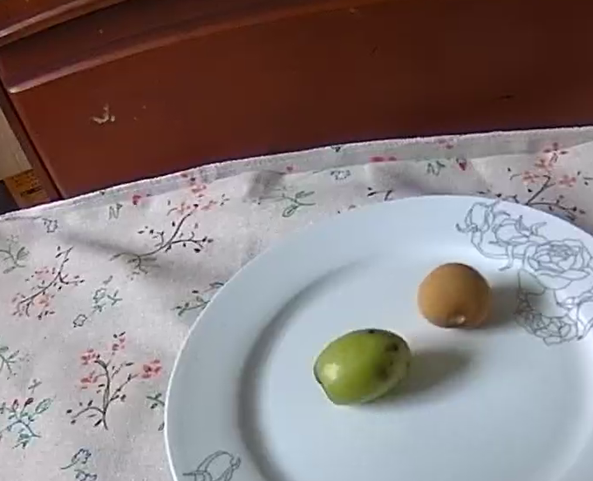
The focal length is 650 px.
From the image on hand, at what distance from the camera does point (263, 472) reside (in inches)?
9.05

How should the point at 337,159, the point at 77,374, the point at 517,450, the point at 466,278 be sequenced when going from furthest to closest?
the point at 337,159
the point at 77,374
the point at 466,278
the point at 517,450

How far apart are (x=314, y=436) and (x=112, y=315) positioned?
151mm

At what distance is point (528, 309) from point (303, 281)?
0.104 metres

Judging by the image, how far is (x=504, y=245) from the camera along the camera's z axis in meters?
0.288

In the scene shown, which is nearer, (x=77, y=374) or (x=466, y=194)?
(x=77, y=374)

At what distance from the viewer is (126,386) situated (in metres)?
0.296

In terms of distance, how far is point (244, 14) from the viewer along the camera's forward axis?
0.326 meters

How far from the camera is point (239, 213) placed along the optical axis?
361 millimetres

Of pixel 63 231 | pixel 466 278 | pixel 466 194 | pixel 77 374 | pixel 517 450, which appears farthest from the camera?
pixel 63 231

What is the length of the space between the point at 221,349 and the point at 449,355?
0.098m

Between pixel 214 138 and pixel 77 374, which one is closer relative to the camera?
pixel 77 374

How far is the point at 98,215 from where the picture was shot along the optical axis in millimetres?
414

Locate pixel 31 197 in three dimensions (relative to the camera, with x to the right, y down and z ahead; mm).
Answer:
(-257, -50, 599)

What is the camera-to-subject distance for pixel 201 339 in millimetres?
285

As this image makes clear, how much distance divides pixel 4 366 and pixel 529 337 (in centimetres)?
27.6

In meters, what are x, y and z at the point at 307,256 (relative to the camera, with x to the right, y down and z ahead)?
(0.005, 0.008, 0.313)

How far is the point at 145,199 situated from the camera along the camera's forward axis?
0.406 metres

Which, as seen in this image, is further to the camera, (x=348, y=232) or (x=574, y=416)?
(x=348, y=232)

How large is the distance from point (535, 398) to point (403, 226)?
114mm

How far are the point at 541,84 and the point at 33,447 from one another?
319mm

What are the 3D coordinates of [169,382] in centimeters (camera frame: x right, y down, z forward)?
(-5.9, 6.4, 29.1)

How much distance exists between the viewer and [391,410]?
0.241m
